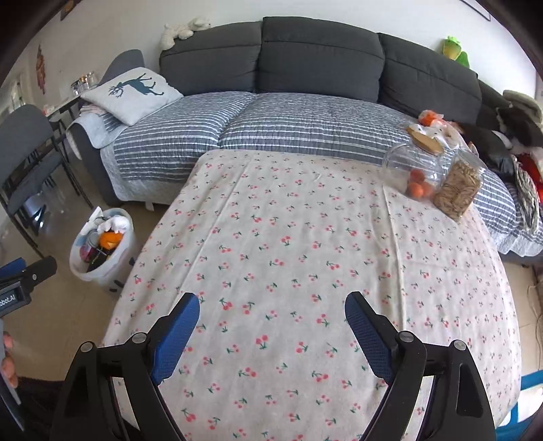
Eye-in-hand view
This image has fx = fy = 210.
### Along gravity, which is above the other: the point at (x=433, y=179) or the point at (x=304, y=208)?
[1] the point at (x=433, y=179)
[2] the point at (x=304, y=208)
1

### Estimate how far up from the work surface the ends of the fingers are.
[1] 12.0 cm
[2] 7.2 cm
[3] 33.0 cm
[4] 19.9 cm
1

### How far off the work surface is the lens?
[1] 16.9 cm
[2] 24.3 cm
2

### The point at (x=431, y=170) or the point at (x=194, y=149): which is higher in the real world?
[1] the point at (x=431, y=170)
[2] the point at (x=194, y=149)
1

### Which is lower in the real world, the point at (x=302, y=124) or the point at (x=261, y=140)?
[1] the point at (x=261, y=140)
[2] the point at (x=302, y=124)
1

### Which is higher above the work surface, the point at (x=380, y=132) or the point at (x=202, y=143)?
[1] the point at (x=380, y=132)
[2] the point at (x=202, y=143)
1

